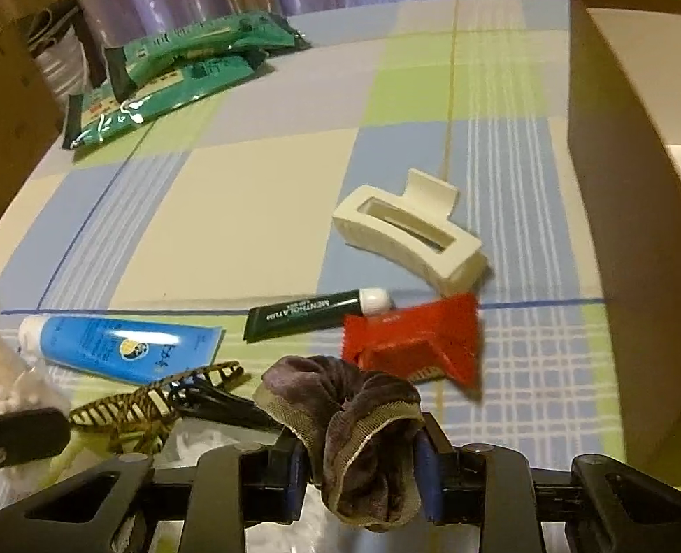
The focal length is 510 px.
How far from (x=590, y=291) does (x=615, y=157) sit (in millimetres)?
79

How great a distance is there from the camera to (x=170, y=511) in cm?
8.4

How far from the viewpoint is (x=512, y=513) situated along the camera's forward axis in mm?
70

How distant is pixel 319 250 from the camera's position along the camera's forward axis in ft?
1.046

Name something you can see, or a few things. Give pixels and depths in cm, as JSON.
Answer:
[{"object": "blue tube", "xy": [118, 345], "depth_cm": 29.1}, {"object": "patterned hair clip", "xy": [153, 404], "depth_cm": 24.1}, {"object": "brown box", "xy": [628, 208], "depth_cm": 19.5}, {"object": "green tube", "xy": [317, 310], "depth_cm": 28.1}, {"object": "purple velvet scrunchie", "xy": [363, 432], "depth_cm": 11.4}, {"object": "red packet", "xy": [419, 341], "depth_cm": 23.0}]

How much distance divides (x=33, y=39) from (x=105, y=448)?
4.514 ft

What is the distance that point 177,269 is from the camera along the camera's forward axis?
1.108 feet

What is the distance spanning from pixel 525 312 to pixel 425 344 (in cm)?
6.6

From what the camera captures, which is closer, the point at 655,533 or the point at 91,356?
the point at 655,533

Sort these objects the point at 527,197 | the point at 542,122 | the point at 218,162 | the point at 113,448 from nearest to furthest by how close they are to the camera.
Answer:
the point at 113,448 → the point at 527,197 → the point at 542,122 → the point at 218,162

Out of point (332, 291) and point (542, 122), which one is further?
point (542, 122)

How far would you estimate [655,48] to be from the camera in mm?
263

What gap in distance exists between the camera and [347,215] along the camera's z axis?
29.4 cm

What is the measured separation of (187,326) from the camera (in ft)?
0.984

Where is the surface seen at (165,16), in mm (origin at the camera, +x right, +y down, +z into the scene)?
(-522, -774, 1360)

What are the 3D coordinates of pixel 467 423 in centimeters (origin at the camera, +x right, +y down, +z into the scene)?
(5.8, 6.7, 22.7)

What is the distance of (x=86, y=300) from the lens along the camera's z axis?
13.34 inches

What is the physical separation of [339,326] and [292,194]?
120 mm
